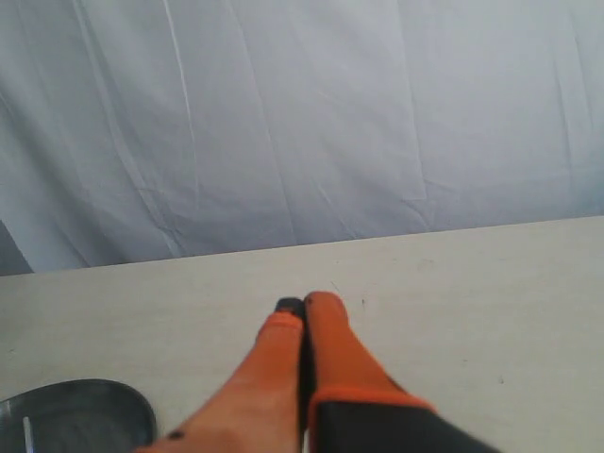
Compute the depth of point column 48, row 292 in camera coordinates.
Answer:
roughly 79.4 cm
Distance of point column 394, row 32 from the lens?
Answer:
roughly 69.3 cm
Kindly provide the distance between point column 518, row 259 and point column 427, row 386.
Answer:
roughly 24.4 cm
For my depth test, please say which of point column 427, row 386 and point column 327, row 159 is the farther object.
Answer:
point column 327, row 159
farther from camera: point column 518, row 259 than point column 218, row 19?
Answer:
no
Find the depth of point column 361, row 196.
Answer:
roughly 81.9 cm
